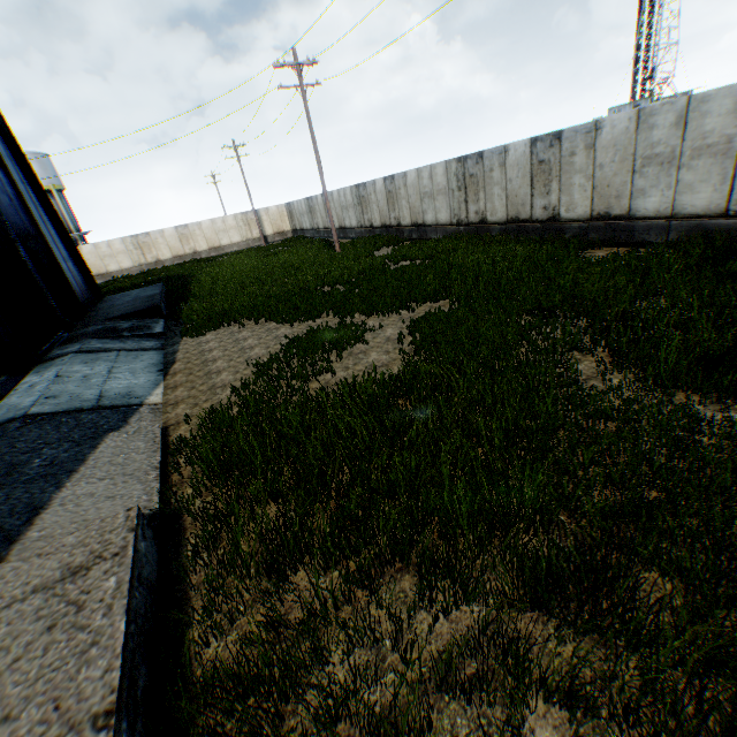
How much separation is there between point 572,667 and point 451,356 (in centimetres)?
461

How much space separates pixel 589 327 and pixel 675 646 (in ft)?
19.1

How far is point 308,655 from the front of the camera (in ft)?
9.66

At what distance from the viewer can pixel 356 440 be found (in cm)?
448

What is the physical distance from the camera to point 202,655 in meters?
3.03

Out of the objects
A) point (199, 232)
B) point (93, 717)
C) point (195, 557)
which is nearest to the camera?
point (93, 717)

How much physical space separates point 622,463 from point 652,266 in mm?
7251

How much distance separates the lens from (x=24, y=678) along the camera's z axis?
8.30 ft

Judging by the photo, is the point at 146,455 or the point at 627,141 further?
the point at 627,141

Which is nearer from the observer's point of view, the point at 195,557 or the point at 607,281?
the point at 195,557

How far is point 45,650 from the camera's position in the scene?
2.69 metres

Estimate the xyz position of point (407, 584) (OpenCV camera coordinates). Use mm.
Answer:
(347, 1942, 3314)

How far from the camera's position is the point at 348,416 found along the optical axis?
5.11m

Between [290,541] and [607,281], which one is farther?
[607,281]

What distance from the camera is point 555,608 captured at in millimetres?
2691

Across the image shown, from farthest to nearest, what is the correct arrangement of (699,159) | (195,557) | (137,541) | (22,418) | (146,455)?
1. (699,159)
2. (22,418)
3. (146,455)
4. (195,557)
5. (137,541)

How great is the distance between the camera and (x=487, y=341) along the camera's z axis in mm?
7215

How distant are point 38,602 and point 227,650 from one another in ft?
5.30

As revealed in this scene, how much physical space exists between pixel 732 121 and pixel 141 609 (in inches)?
570

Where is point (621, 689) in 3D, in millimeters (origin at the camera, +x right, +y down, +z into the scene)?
(1596, 2024, 2326)

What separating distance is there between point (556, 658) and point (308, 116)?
22.6 m

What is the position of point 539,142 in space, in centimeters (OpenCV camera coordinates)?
(612, -810, 1320)

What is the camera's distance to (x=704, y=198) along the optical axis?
9797mm
